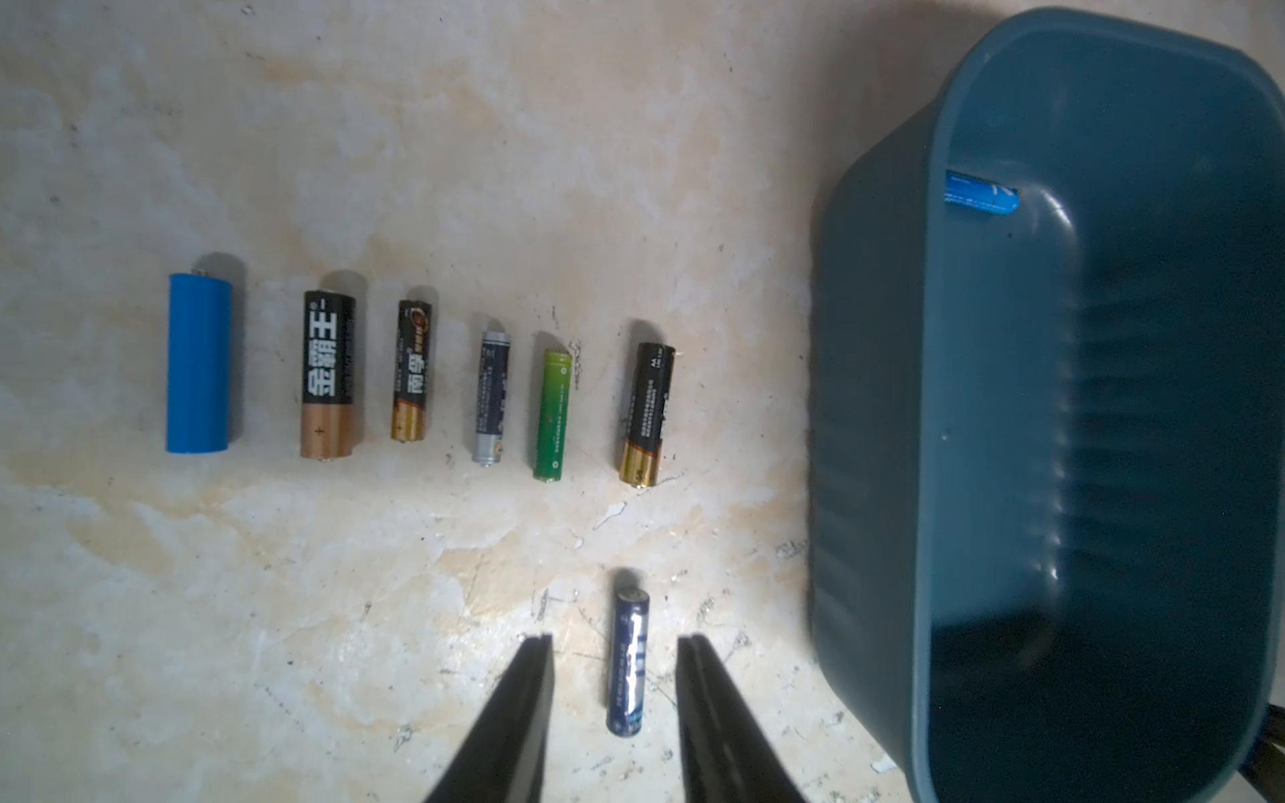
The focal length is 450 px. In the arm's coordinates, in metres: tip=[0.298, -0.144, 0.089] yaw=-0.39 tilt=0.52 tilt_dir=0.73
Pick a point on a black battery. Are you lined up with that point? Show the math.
Black battery: at (631, 597)
Where the gripper would land: (578, 545)
Offset right in the image ~ 0.019 m
Offset up in the image ~ -0.017 m
Image right, in the arm's axes = (cos(yaw), sin(yaw)) = (cos(-0.39), sin(-0.39)) = (0.925, -0.380)
Image up, in the arm's axes = (-sin(yaw), cos(yaw)) = (0.380, 0.925)
Move = offset right * image right + offset up * image up = 0.019 * (0.925, -0.380) + (-0.017) * (0.380, 0.925) = (0.011, -0.023) m
New position = tip + move = (0.298, -0.144) + (0.011, -0.023) = (0.309, -0.167) m
Length of the move = sqrt(0.011**2 + (-0.023)**2) = 0.025 m
Lined up (within 0.02 m)? 0.025 >= 0.02, so no
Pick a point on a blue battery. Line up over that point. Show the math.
Blue battery: at (198, 294)
Where the gripper would land: (578, 545)
Offset right in the image ~ -0.112 m
Offset up in the image ~ 0.080 m
Image right, in the arm's axes = (cos(yaw), sin(yaw)) = (cos(-0.39), sin(-0.39)) = (0.925, -0.380)
Image up, in the arm's axes = (-sin(yaw), cos(yaw)) = (0.380, 0.925)
Move = offset right * image right + offset up * image up = -0.112 * (0.925, -0.380) + 0.080 * (0.380, 0.925) = (-0.073, 0.117) m
New position = tip + move = (0.298, -0.144) + (-0.073, 0.117) = (0.225, -0.027) m
Length of the move = sqrt((-0.073)**2 + 0.117**2) = 0.138 m
Lined up to begin with (within 0.02 m)? 0.138 >= 0.02, so no
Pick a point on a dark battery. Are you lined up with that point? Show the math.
Dark battery: at (412, 310)
Where the gripper would land: (578, 545)
Offset right in the image ~ -0.055 m
Offset up in the image ~ 0.078 m
Image right, in the arm's axes = (cos(yaw), sin(yaw)) = (cos(-0.39), sin(-0.39)) = (0.925, -0.380)
Image up, in the arm's axes = (-sin(yaw), cos(yaw)) = (0.380, 0.925)
Move = offset right * image right + offset up * image up = -0.055 * (0.925, -0.380) + 0.078 * (0.380, 0.925) = (-0.021, 0.093) m
New position = tip + move = (0.298, -0.144) + (-0.021, 0.093) = (0.277, -0.051) m
Length of the move = sqrt((-0.021)**2 + 0.093**2) = 0.095 m
Lined up (within 0.02 m)? 0.095 >= 0.02, so no
